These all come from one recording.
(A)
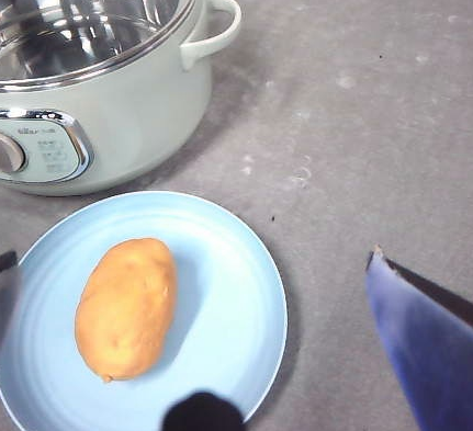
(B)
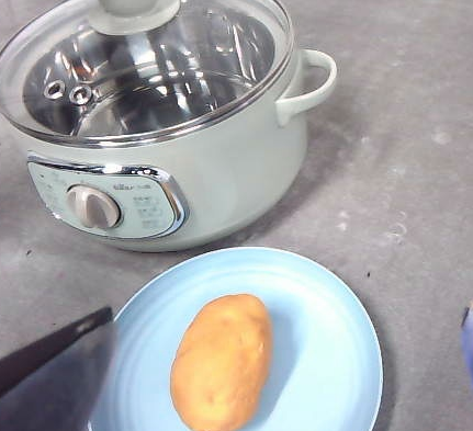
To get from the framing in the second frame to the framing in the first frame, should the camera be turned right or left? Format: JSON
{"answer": "right"}
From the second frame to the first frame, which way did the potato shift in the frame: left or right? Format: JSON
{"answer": "left"}
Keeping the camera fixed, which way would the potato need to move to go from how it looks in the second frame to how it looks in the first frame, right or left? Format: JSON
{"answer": "left"}
